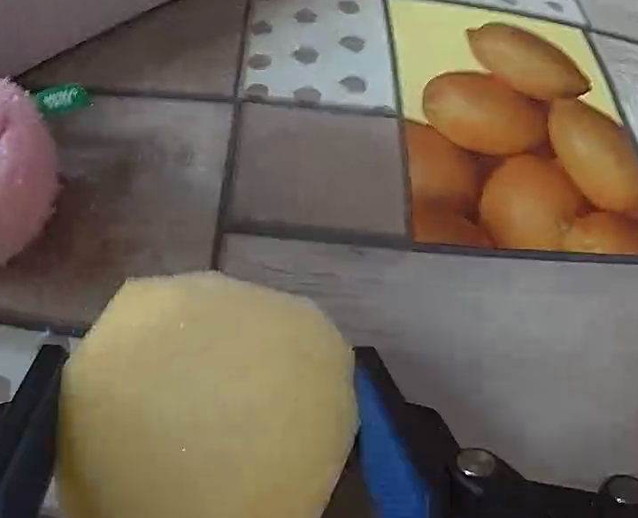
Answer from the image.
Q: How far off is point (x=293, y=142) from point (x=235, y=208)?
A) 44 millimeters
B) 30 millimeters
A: B)
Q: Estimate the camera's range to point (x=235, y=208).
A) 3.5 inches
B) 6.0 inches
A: B)
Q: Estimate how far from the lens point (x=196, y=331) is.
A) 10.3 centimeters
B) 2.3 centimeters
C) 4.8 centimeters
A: A)
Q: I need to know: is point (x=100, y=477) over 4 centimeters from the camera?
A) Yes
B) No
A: A)
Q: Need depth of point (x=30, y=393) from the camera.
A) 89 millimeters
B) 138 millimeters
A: A)
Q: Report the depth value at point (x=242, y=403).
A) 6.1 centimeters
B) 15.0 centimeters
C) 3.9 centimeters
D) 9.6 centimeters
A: D)
